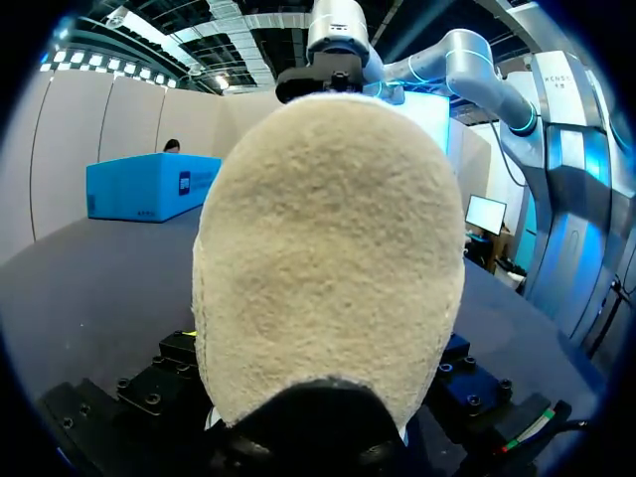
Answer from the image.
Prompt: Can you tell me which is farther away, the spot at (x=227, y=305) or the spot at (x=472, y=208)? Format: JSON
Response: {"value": "spot at (x=472, y=208)"}

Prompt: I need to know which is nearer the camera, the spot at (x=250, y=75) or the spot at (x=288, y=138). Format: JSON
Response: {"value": "spot at (x=288, y=138)"}

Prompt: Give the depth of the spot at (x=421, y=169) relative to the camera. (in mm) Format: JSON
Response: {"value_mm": 43}

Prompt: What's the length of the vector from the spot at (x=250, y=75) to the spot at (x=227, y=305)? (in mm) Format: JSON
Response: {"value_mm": 5733}

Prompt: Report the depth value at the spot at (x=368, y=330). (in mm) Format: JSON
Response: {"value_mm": 42}

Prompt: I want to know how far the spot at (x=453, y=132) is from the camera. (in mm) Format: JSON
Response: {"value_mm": 1813}

